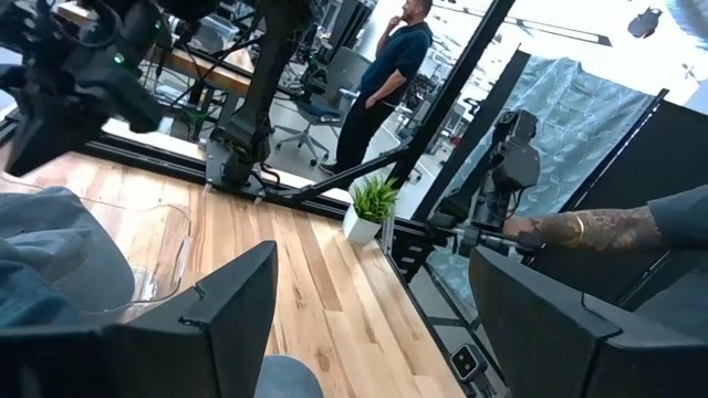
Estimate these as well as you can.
What depth does the camera see the spot at (668, 280) at? Tell me briefly.
Roughly 193.5 cm from the viewpoint.
Give me the depth of the spot at (628, 296). Tell me briefly.
Somewhere near 206.0 cm.
Quick one: depth of the spot at (387, 53)? Tell me briefly.
Depth: 264.3 cm.
From the camera, how far is the spot at (404, 236)? Answer in a sentence.
I'd estimate 102.4 cm.
please estimate depth for the spot at (315, 318)
Tell me briefly.
About 58.0 cm.
From the camera's point of view, which is nearer: the spot at (241, 274) or the spot at (259, 197)? Tell me briefly.
Going with the spot at (241, 274).
Checking: how far is the spot at (241, 274) from the spot at (315, 318)? Answer in a sentence.
I'd say 53.1 cm.
